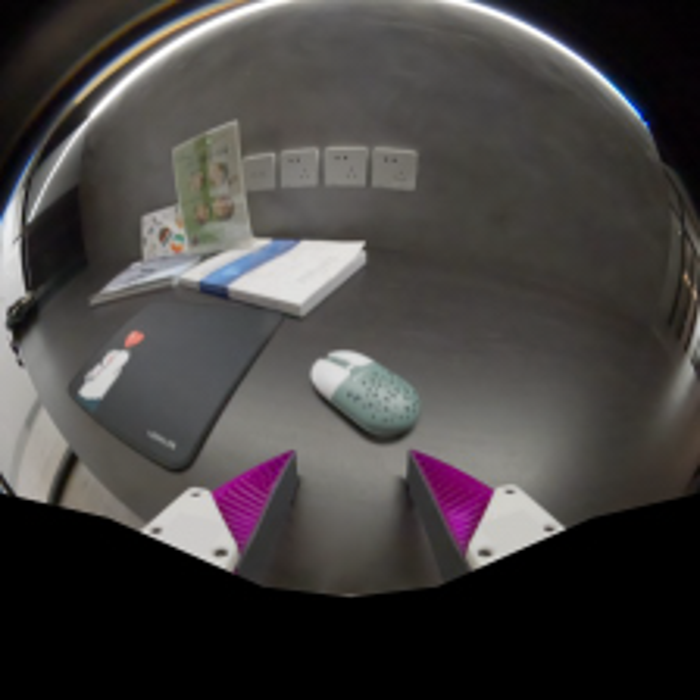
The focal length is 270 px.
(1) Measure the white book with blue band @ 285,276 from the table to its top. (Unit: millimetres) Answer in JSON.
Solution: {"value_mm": 38}
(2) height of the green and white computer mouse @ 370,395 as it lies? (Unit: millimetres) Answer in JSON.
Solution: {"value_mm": 29}
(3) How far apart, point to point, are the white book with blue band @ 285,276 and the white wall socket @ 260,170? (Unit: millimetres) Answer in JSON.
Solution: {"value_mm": 325}
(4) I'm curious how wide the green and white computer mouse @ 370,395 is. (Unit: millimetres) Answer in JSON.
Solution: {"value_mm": 51}
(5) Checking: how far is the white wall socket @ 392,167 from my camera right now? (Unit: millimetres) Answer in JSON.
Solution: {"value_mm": 459}
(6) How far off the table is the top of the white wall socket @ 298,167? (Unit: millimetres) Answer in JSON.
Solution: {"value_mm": 229}
